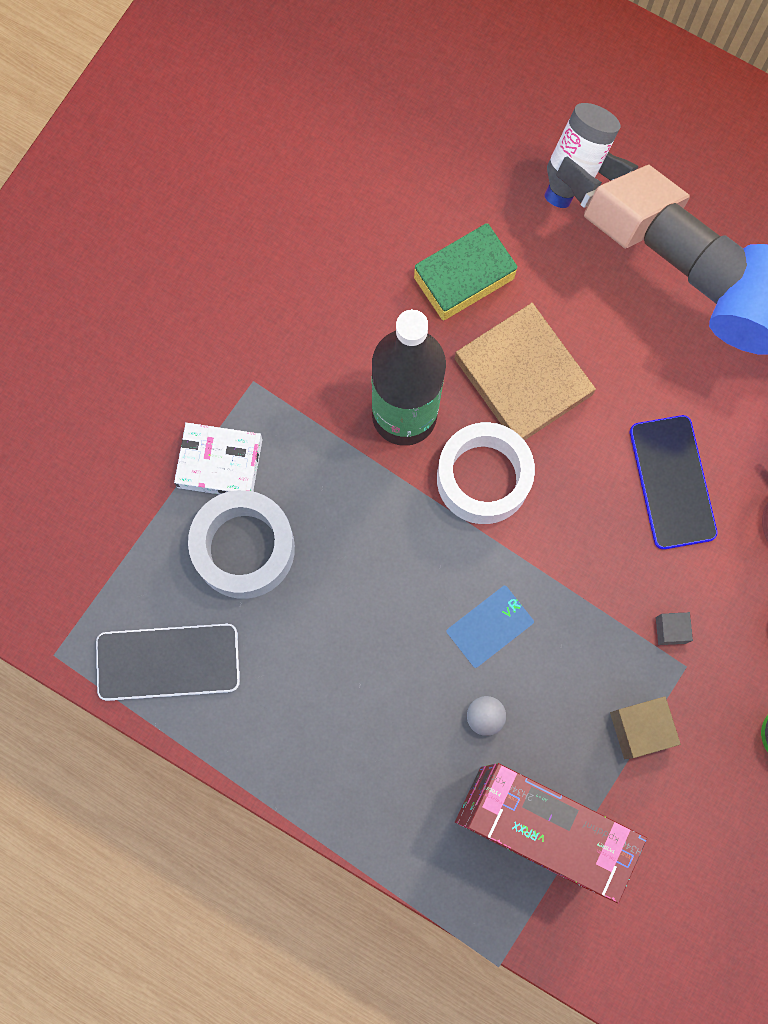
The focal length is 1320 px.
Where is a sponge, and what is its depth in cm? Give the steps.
Position in the image: (465, 271)
Edge pixels: (425, 294), (504, 248)
Span in pixels = √((504 - 425)² + (294 - 248)²) = 91 px
Actual span ≈ 10.7 cm
Depth = focal length × actual span / span in pixels = 1320 × 10.7 / 91 = 155.2 cm
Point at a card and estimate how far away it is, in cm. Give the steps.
Position in the image: (490, 626)
Edge pixels: (460, 649), (519, 603)
Span in pixels = √((519 - 460)² + (649 - 603)²) = 75 px
Actual span ≈ 8.5 cm
Depth = focal length × actual span / span in pixels = 1320 × 8.5 / 75 = 149.6 cm
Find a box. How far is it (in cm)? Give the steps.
Position in the image: (524, 372)
Edge pixels: (492, 328), (557, 418)
Span in pixels = √((557 - 492)² + (418 - 328)²) = 111 px
Actual span ≈ 12.9 cm
Depth = focal length × actual span / span in pixels = 1320 × 12.9 / 111 = 153.4 cm
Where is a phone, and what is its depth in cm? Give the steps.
Position in the image: (167, 662)
Edge pixels: (97, 667), (238, 657)
Span in pixels = √((238 - 97)² + (667 - 657)²) = 141 px
Actual span ≈ 15.6 cm
Depth = focal length × actual span / span in pixels = 1320 × 15.6 / 141 = 146.0 cm
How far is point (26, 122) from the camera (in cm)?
242.5
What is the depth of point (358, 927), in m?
2.140
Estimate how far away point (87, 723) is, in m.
2.203
